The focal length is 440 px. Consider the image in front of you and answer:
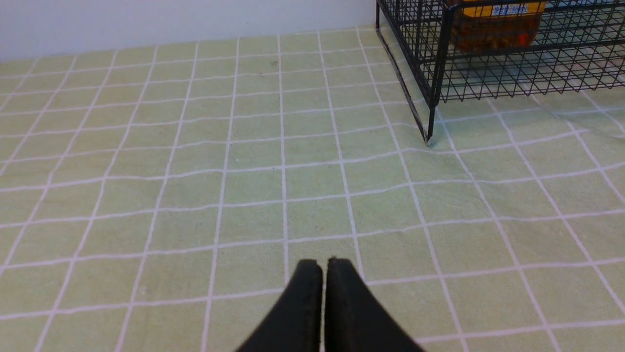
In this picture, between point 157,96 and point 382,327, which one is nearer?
point 382,327

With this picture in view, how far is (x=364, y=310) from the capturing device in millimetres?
85

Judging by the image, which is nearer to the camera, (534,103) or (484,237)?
(484,237)

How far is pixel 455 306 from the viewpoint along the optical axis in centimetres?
26.1

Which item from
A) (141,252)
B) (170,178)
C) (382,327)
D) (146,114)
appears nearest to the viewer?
(382,327)

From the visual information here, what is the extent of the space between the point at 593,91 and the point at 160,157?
428mm

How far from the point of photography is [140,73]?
495mm

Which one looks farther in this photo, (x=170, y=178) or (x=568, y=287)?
(x=170, y=178)

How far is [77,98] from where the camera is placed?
458 millimetres

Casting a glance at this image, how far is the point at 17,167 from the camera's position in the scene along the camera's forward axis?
371 millimetres

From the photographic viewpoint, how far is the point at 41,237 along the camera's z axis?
309 mm

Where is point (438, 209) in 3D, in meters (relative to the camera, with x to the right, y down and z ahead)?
(0.091, 0.021, 0.322)

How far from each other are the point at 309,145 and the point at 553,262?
0.205 metres

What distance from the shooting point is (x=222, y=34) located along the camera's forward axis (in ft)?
1.816

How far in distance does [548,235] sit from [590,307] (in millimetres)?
55

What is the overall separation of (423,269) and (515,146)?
16.5 cm

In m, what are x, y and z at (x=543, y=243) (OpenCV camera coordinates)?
(0.153, 0.041, 0.297)

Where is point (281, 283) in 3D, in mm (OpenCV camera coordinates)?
(-21, 64, 276)

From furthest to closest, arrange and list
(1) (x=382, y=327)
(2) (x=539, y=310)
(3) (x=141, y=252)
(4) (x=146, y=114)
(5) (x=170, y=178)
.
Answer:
(4) (x=146, y=114) > (5) (x=170, y=178) > (3) (x=141, y=252) > (2) (x=539, y=310) > (1) (x=382, y=327)

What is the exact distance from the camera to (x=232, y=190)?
343mm

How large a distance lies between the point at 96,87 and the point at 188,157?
0.177 m

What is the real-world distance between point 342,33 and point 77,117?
1.074 ft

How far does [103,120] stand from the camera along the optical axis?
16.69 inches
